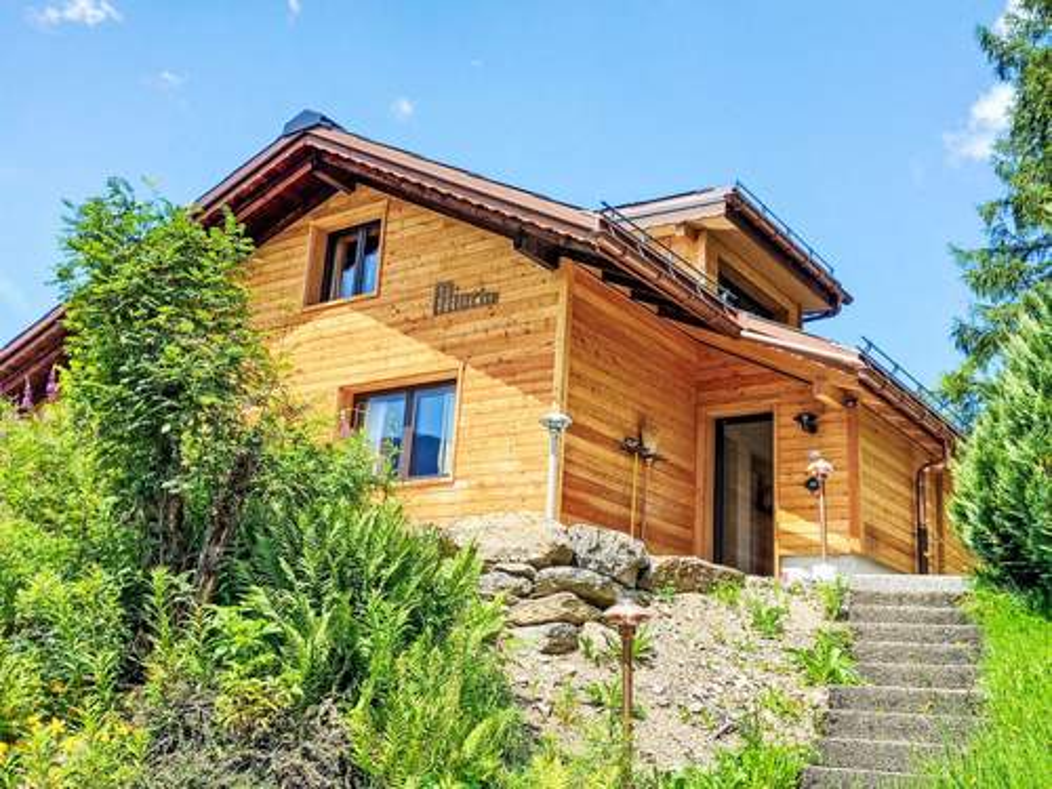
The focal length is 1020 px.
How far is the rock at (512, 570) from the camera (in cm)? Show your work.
Edge pixels: (492, 565), (536, 573)
True span ~ 33.8 cm
Span in the image = sqrt((536 - 492)**2 + (573 - 565)**2) = 45 px
Depth = focal length * true span / span in the image = 1020 * 33.8 / 45 = 766.1 cm
